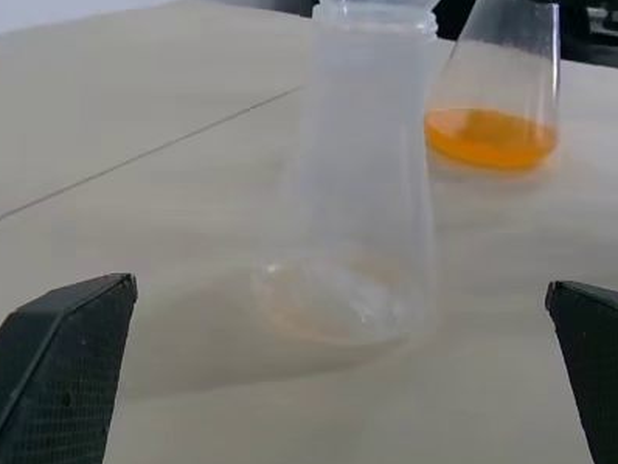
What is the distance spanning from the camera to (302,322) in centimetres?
25.6

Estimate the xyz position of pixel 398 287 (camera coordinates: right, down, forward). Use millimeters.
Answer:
(38, 24, 261)

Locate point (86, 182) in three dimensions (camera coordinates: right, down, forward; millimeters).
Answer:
(-134, -30, 367)

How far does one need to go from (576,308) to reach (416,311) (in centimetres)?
17.3

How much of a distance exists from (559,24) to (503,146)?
0.079 metres

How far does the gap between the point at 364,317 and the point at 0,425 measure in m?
0.207

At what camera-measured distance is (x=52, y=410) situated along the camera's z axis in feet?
0.219

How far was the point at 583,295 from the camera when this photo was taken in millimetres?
93

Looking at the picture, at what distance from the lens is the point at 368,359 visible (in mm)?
241

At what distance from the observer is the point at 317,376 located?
0.758ft

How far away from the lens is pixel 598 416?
8.5 centimetres

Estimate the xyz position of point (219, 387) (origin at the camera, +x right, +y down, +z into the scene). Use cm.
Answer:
(-3.3, 5.7, 22.3)

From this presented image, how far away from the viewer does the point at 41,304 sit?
7.8 centimetres

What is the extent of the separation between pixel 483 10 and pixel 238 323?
9.91 inches

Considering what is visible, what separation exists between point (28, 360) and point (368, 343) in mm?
193

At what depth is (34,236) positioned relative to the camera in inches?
12.00

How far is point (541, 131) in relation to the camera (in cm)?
39.7
